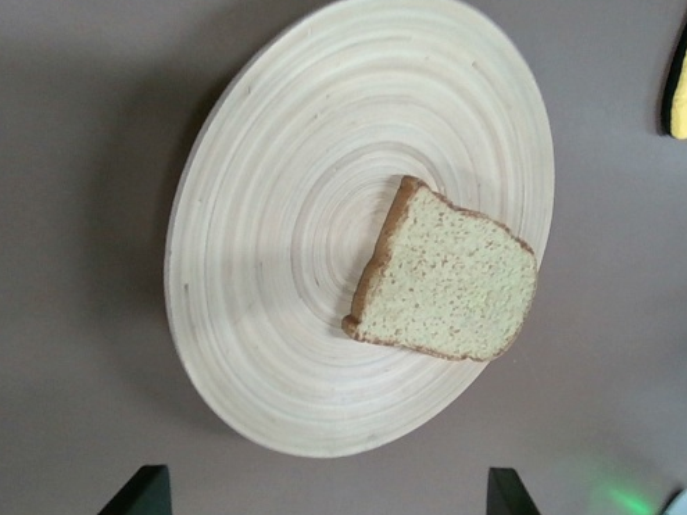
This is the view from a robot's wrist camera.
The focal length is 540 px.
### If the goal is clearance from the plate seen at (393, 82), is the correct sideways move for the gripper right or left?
left

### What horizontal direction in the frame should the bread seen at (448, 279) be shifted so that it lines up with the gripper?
left

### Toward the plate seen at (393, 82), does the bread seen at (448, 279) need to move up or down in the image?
up

